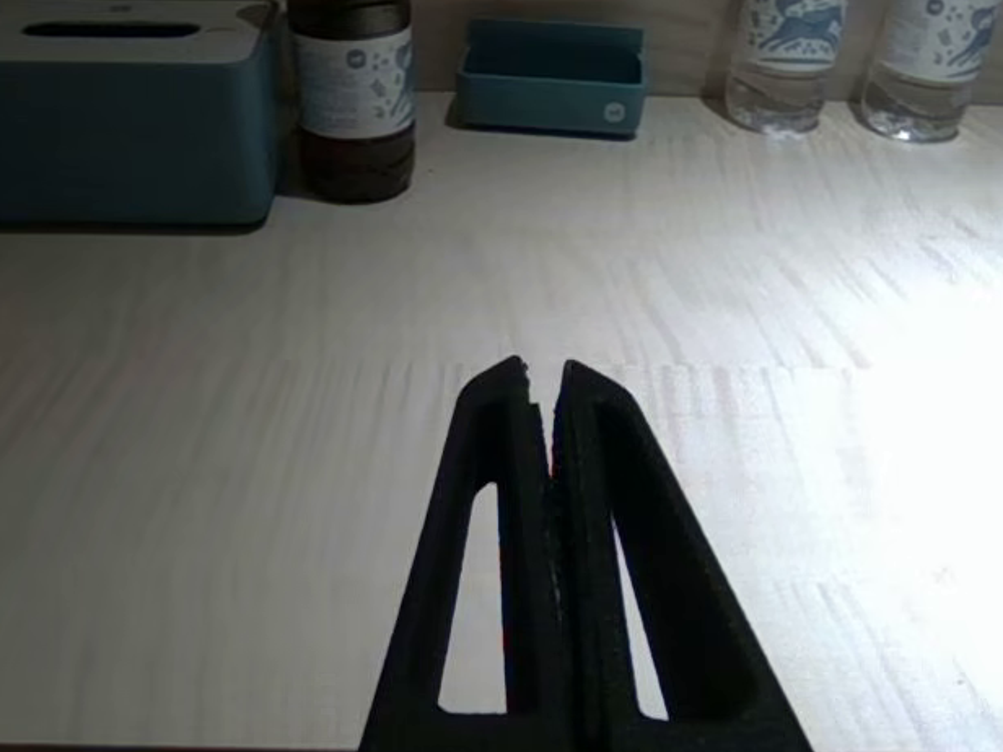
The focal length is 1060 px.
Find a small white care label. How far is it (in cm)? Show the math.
Position in the image: (354, 72)
Edges: (300, 88), (413, 83)
Span in the image = √((413 − 300)² + (88 − 83)²) = 113 px
Real span ≈ 5.9 cm
Distance from the camera = focal length × real span / span in the image = 1060 × 5.9 / 113 = 55.3 cm
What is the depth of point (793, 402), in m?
0.448
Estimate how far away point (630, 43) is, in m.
0.671
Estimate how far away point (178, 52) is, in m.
0.511
